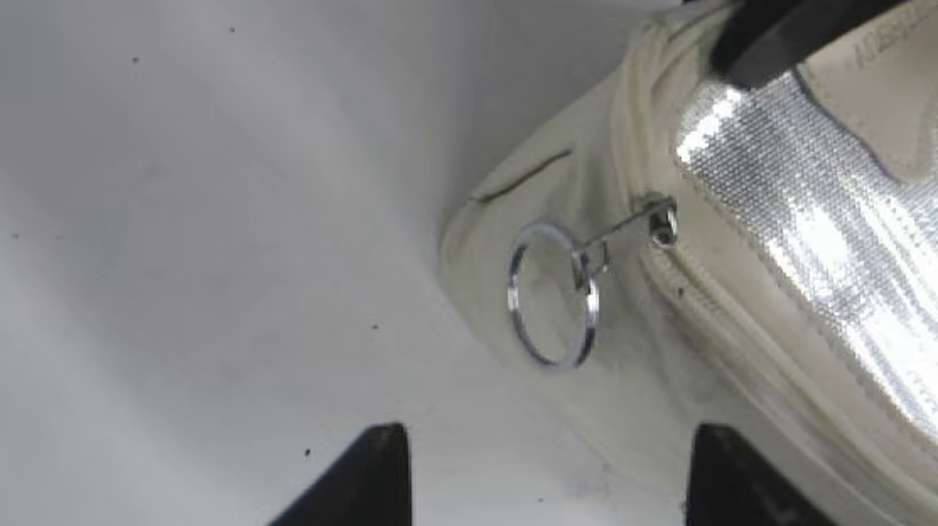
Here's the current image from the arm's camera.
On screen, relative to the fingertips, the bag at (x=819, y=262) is higher.
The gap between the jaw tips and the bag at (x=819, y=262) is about 8.8 centimetres.
